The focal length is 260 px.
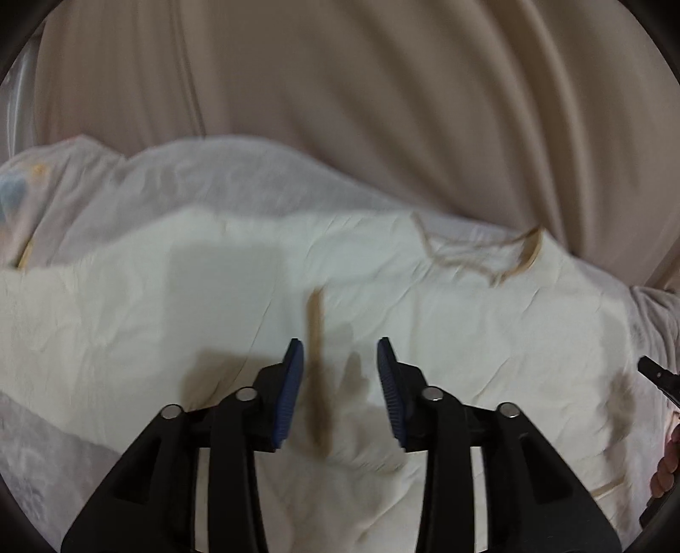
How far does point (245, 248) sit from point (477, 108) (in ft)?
0.85

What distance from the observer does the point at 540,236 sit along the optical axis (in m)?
0.26

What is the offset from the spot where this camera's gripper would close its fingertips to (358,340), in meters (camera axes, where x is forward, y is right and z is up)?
(0.048, 0.015, -0.008)

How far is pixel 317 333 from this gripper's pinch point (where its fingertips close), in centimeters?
4.8

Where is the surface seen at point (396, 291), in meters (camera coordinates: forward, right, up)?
(0.214, 0.048, -0.011)

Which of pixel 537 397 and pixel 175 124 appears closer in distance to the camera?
pixel 537 397

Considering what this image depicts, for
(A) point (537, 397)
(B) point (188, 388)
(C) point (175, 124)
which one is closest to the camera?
(B) point (188, 388)

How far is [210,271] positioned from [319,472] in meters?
0.15

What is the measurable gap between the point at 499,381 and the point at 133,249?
31.2 cm

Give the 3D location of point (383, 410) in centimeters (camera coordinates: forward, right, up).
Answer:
(15.0, 2.9, -8.4)

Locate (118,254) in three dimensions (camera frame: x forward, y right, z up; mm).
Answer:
(163, -184, 20)

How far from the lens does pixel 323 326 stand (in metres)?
0.18

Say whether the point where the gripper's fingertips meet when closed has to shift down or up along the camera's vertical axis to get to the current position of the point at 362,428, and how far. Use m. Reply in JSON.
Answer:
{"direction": "down", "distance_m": 0.056}

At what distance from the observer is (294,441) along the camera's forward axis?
129mm

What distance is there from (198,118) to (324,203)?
0.22 metres

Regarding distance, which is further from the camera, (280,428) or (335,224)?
(335,224)

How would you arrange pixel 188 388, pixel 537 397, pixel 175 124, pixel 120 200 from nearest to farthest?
pixel 188 388 < pixel 537 397 < pixel 120 200 < pixel 175 124

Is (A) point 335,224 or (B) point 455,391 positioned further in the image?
(A) point 335,224

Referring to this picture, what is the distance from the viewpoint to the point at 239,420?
6.6 centimetres

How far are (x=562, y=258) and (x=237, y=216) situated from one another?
0.38 meters

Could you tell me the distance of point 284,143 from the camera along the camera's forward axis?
288mm

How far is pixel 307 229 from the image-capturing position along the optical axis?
0.783 feet

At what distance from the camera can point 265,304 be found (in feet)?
0.59

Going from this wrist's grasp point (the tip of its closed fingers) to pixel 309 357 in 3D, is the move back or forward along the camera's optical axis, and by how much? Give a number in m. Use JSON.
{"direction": "forward", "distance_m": 0.033}

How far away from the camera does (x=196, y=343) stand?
144 mm

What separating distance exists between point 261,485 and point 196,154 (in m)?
0.33

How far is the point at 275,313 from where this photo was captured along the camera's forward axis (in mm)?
178
